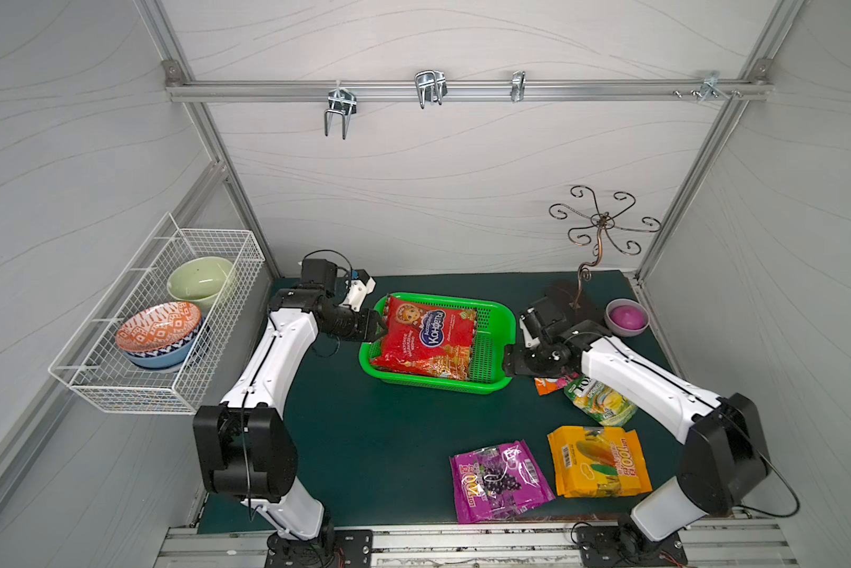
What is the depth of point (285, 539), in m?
0.632
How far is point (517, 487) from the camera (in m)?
0.782
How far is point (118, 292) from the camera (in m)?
0.652
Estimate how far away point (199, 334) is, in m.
0.609
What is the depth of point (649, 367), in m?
0.541
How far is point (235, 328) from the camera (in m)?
0.714
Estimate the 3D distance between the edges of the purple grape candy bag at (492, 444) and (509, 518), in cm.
14.1
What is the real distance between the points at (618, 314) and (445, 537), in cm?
72.2
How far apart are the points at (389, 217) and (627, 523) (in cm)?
90.1
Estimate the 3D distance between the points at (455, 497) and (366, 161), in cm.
81.3
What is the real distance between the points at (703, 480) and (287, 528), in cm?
57.5
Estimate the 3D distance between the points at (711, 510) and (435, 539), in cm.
50.5
